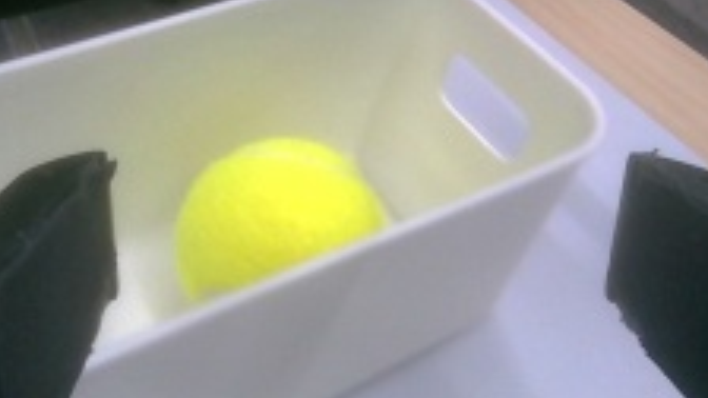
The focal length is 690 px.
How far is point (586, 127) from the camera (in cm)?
18.9
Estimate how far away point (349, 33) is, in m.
0.240
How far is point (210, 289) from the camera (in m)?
0.211
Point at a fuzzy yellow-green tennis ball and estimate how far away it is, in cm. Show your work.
Position in the image: (282, 200)
Endpoints: (179, 243), (357, 169)
Span in pixels = √((357 - 179)² + (243 - 169)²) = 193 px
True span ≈ 6.0 cm
Distance = focal length × true span / span in pixels = 690 × 6.0 / 193 = 21.5 cm
